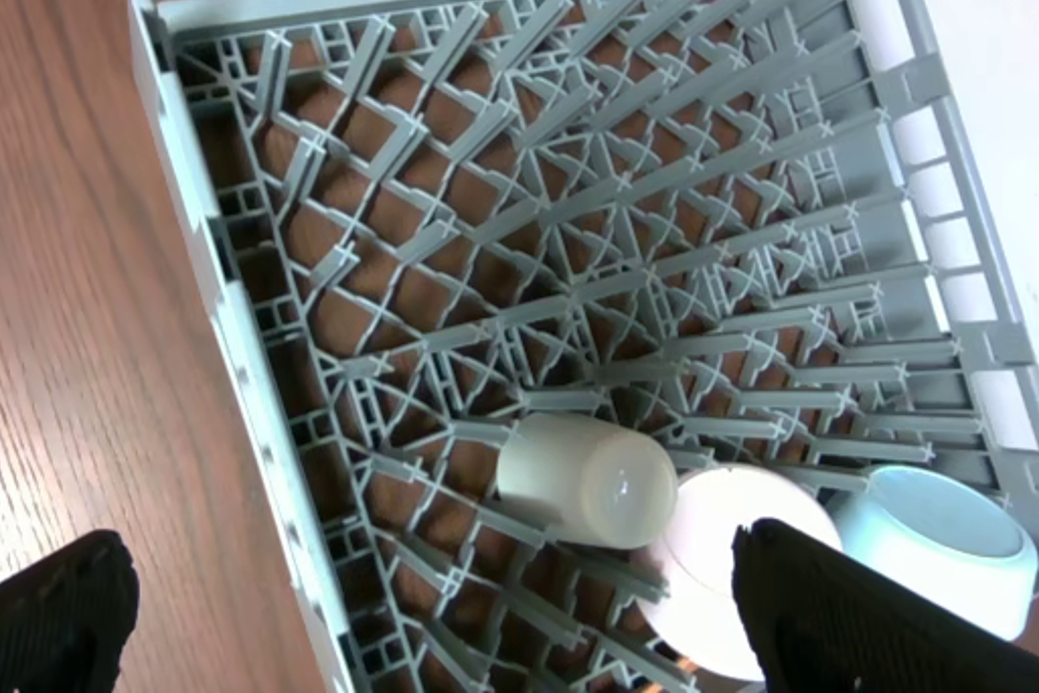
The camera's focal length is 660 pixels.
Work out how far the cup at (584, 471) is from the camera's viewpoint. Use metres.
about 0.326 metres

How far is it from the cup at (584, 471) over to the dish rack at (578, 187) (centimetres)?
about 20.5 centimetres

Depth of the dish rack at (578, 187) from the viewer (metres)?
about 0.444 metres

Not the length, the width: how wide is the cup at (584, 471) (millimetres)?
about 64 millimetres

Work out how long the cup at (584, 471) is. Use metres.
about 0.101 metres

